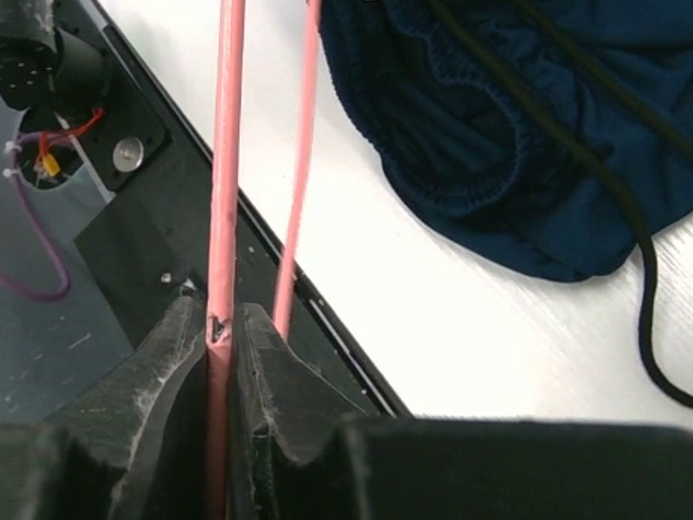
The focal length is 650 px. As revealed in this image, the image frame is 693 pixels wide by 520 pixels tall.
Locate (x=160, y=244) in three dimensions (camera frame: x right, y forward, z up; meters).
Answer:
(-0.142, 0.480, 0.011)

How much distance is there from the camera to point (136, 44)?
1.681 feet

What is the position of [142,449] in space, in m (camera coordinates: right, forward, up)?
(-0.020, 0.061, -0.018)

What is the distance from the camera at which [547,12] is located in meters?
0.359

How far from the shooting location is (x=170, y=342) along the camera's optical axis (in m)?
0.105

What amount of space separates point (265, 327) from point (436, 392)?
11.93 inches

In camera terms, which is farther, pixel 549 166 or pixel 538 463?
pixel 549 166

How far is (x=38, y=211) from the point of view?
53.0 cm

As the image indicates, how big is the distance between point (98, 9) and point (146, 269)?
0.788 feet

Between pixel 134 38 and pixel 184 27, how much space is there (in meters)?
0.051

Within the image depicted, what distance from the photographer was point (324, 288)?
0.436 m

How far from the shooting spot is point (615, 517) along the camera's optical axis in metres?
0.035

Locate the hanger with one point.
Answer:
(229,94)

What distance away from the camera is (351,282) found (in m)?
0.429

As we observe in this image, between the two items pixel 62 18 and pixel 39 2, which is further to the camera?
pixel 62 18

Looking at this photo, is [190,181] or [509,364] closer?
[509,364]

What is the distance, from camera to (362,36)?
34.6cm

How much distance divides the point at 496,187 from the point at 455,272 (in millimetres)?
78
